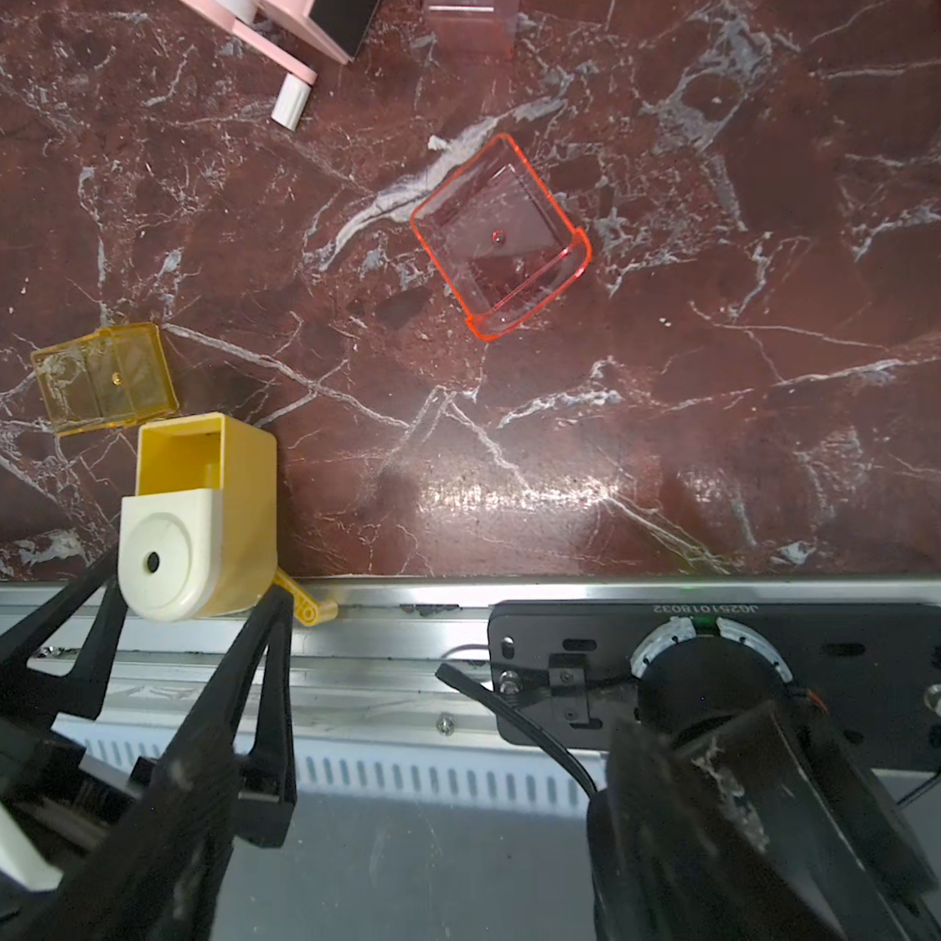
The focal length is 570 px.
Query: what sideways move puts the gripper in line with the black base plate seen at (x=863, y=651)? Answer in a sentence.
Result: The lateral shift required before the jaws line up with the black base plate seen at (x=863, y=651) is 19.6 centimetres to the right.
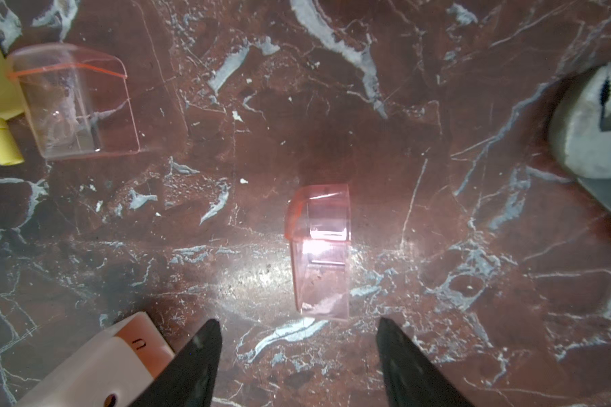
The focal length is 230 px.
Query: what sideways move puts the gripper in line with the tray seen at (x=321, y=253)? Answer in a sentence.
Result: The lateral shift required before the jaws line up with the tray seen at (x=321, y=253) is 1.6 centimetres to the right.
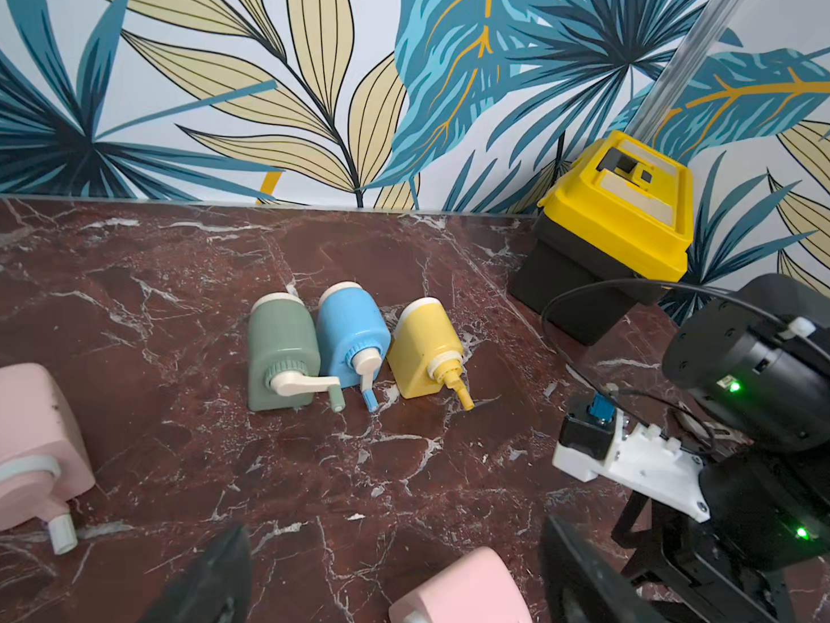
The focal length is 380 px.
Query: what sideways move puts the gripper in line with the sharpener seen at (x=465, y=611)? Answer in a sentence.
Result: The lateral shift required before the jaws line up with the sharpener seen at (x=465, y=611) is 4.1 centimetres to the right.
